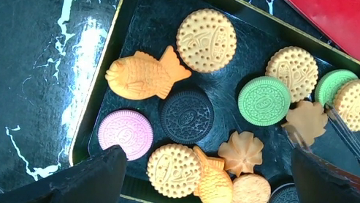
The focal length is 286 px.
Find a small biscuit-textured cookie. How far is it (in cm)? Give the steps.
Pixel: (207, 40)
Edges: (191, 12), (219, 68)
Apparent size = sqrt((219 - 191)^2 + (68 - 12)^2) = 63 px
Physical size: about 4.7 cm
Distance from the camera = focal length * physical size / apparent size = 286 * 4.7 / 63 = 21.3 cm
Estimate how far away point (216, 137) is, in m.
0.260
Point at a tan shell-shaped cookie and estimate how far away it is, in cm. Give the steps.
Pixel: (308, 121)
Edges: (298, 132), (320, 103)
Apparent size = sqrt((320 - 298)^2 + (132 - 103)^2) = 36 px
Physical size: about 3.2 cm
Distance from the camera = focal length * physical size / apparent size = 286 * 3.2 / 36 = 25.4 cm
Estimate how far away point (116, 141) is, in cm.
23.6
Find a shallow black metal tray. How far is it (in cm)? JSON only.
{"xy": [151, 25], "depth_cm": 22.2}
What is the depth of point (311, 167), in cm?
12.3
